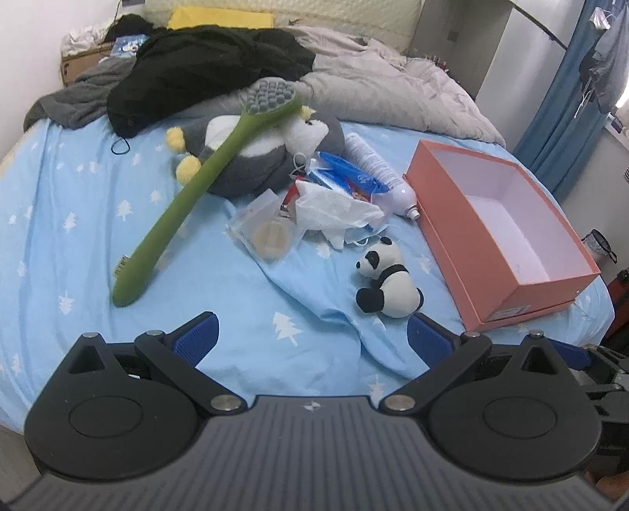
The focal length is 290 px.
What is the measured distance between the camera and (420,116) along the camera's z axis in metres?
0.745

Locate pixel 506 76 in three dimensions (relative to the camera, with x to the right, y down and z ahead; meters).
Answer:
(1.372, -1.215, 1.496)

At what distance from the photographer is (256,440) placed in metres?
0.048

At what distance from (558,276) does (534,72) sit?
2047 mm

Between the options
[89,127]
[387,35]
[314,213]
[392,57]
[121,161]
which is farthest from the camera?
[387,35]

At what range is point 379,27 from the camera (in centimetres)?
155.2

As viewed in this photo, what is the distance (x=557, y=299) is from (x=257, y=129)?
581 mm

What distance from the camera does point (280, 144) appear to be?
47.2cm

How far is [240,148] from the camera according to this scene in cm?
42.2

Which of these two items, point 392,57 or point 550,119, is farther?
point 550,119

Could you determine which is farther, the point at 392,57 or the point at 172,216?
the point at 392,57

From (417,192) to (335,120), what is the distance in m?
0.207

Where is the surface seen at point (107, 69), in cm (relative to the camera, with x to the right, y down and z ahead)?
(-73.2, -63.3, 70.6)

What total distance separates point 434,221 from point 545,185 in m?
2.207

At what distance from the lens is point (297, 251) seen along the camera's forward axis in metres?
0.419

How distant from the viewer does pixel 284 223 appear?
0.402 metres

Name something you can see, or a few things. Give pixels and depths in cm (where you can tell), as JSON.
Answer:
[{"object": "clear packet", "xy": [267, 232]}, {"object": "grey duvet", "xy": [393, 98], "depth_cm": 71.3}, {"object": "small panda plush", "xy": [387, 285], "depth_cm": 35.5}, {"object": "white spray bottle", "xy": [381, 173]}, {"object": "long green brush", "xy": [205, 185], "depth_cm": 38.1}, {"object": "grey penguin plush", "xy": [256, 157], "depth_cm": 43.6}]

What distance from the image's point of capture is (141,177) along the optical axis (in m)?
0.464
